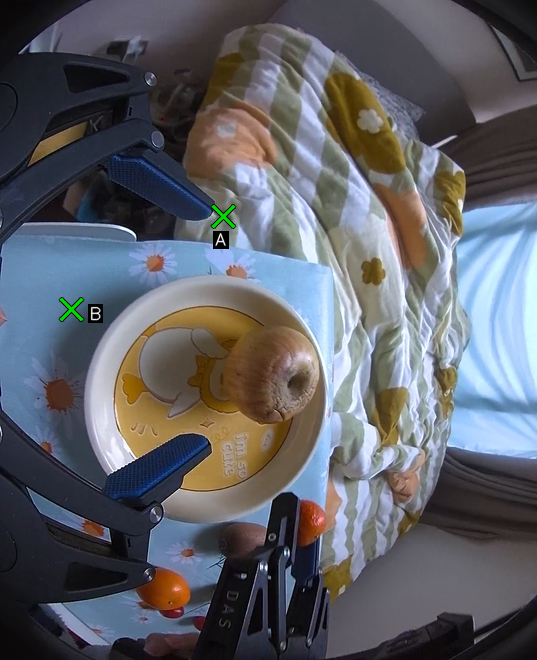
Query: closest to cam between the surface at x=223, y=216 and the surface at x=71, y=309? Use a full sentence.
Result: Of the surface at x=223, y=216 and the surface at x=71, y=309, the camera is closer to the surface at x=71, y=309.
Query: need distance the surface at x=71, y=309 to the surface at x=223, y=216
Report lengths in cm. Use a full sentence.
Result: The segment joining the surface at x=71, y=309 and the surface at x=223, y=216 has a length of 30.8 cm.
